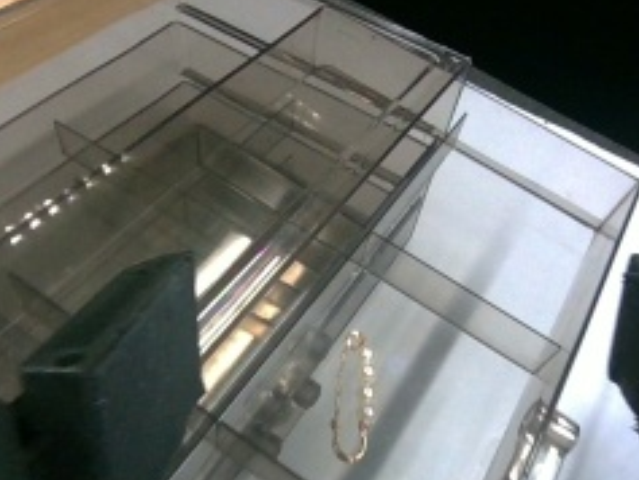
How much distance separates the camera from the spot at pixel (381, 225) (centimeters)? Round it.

19 cm

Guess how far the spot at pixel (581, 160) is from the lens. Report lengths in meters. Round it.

0.21 m

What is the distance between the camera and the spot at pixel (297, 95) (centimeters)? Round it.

23 cm

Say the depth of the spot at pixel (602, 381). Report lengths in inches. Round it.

10 in

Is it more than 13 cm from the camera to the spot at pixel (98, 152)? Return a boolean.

true

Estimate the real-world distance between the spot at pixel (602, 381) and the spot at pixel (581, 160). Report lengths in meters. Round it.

0.11 m

